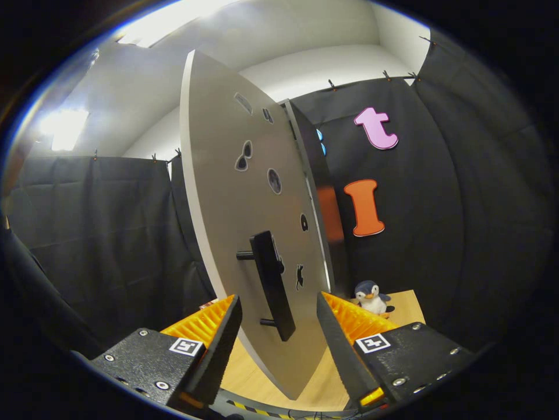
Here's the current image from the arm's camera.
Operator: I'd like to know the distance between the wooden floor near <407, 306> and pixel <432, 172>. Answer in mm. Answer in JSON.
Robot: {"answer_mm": 738}
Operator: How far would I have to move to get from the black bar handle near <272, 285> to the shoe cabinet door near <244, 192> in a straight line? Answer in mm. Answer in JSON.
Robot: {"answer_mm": 121}
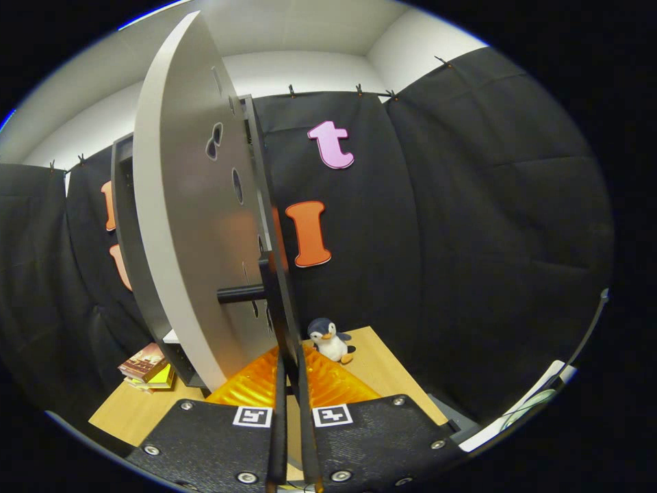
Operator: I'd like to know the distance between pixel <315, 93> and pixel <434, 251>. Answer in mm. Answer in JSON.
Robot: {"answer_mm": 1125}
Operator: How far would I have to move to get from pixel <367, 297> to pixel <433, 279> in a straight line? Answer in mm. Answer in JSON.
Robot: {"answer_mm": 394}
